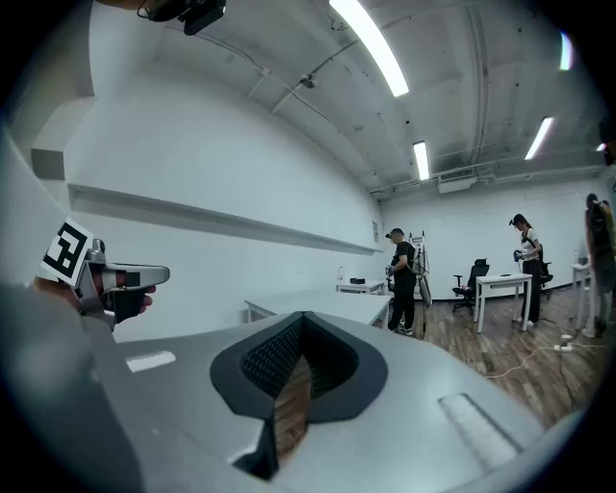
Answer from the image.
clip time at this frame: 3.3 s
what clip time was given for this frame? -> 3.3 s
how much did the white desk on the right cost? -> can't tell from the photo
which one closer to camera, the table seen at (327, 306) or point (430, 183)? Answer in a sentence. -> The nearer one is the table seen at (327, 306).
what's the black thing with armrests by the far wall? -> an office chair
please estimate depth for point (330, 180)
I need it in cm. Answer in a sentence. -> I'd estimate 229 cm.
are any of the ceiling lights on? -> yes, they're lit
